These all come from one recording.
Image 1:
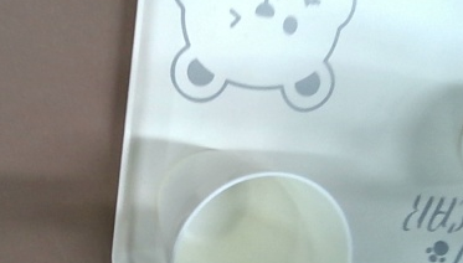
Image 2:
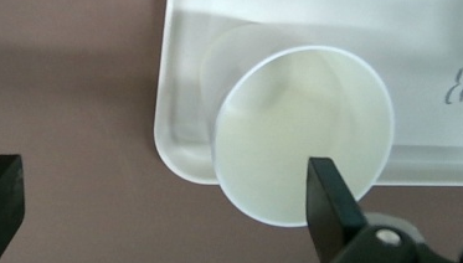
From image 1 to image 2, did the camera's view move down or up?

down

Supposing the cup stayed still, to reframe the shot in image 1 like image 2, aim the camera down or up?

down

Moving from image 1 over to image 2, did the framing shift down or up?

down

